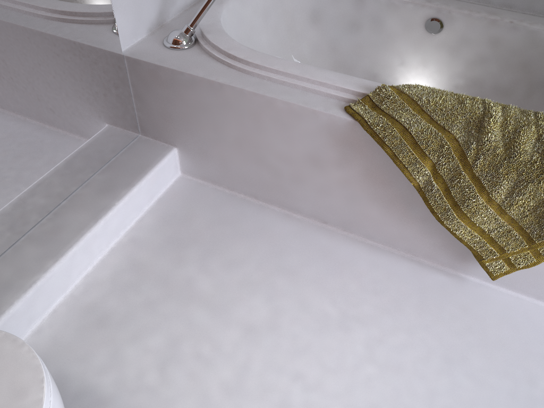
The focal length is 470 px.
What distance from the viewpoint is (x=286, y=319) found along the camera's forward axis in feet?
4.53

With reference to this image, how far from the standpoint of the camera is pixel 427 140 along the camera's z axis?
1243mm

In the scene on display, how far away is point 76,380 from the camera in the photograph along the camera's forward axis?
123 cm

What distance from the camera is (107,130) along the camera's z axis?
1.59m

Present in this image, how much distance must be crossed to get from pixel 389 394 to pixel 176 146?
1089 millimetres

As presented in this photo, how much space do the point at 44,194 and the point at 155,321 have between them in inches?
20.3

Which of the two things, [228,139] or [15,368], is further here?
[228,139]

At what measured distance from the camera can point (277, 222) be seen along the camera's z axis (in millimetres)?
1655

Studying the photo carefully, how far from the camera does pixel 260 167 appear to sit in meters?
1.61

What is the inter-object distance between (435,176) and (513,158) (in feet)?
0.63

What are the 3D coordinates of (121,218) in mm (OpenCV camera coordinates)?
(-497, 48, 1560)

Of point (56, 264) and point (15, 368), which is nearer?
point (15, 368)

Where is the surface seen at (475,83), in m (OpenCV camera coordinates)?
(0.84, -0.50, 1.95)

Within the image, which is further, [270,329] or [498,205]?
[270,329]

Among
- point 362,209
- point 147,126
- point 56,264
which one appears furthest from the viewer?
point 147,126

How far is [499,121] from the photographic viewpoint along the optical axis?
1241 millimetres

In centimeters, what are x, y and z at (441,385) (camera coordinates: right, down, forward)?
(45, 48, 125)

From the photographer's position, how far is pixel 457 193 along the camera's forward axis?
1.27 m

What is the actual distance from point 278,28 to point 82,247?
4.09 ft

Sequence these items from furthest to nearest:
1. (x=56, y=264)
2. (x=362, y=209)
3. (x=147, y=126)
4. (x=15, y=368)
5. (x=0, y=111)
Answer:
(x=147, y=126) > (x=362, y=209) > (x=56, y=264) > (x=0, y=111) > (x=15, y=368)

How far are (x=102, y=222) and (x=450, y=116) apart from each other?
107 cm

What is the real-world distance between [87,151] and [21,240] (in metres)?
0.34

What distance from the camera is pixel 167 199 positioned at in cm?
172
